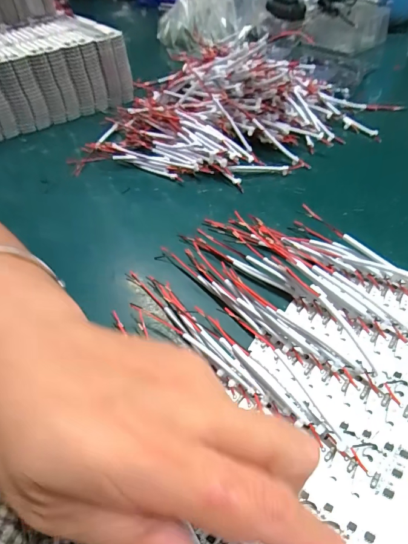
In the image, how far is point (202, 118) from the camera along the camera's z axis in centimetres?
50.2

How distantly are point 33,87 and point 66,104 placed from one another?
0.168ft

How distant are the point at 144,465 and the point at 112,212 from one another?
391 millimetres

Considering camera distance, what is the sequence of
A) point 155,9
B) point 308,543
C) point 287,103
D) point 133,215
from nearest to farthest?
point 308,543
point 133,215
point 287,103
point 155,9

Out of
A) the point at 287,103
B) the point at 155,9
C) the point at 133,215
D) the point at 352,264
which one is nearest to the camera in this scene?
the point at 352,264

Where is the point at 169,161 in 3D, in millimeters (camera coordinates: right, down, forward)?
(-38, -123, 488)

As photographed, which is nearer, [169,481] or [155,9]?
[169,481]

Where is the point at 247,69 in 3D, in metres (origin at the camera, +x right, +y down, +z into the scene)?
(0.057, -0.219, 0.474)

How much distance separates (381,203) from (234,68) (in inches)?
9.46

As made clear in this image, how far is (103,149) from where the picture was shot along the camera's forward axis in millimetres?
528

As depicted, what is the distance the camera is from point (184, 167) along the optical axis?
0.473m

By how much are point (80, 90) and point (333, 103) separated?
390 mm

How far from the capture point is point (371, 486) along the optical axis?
14.9cm

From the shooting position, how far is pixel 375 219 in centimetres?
38.1

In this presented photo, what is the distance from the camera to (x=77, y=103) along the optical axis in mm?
659

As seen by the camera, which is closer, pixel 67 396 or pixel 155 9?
pixel 67 396

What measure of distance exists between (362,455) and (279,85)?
45.6 cm

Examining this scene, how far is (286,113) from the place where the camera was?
525 mm

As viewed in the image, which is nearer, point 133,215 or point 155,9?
point 133,215

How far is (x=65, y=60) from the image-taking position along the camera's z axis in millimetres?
601

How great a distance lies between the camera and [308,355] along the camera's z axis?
0.783 feet

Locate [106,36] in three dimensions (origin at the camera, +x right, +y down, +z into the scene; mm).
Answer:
(-137, -322, 629)

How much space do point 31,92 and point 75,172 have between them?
0.603 ft
